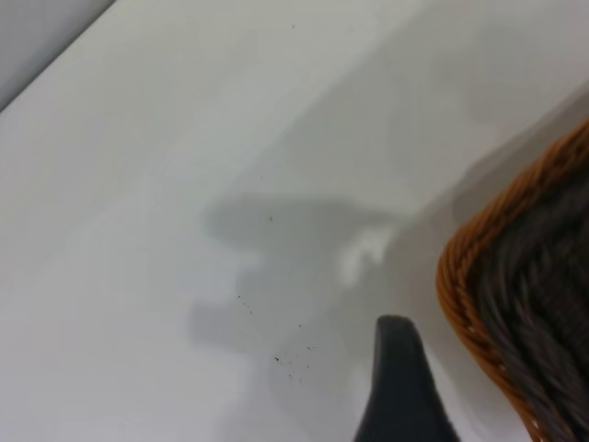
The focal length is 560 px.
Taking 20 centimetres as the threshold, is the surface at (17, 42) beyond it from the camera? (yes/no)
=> yes
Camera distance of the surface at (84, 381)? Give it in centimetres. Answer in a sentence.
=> The range from the camera to the surface at (84, 381) is 38.9 centimetres.
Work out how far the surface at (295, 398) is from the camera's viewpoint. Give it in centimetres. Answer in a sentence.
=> The range from the camera to the surface at (295, 398) is 38.7 centimetres.
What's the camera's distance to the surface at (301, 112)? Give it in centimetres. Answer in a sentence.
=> The surface at (301, 112) is at a depth of 39.7 centimetres.
